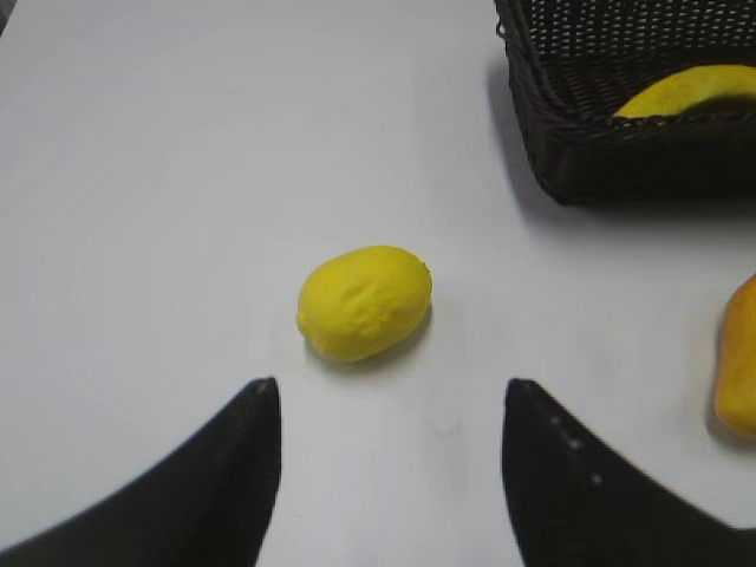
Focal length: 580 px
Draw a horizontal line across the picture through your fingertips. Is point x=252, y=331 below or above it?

Above

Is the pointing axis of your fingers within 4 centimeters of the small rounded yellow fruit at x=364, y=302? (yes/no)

No

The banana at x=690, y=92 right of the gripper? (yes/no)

Yes

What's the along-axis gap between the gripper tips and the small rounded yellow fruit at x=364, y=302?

8 inches

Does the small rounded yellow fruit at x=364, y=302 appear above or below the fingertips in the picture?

Above

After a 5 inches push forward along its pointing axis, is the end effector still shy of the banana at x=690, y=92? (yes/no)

Yes

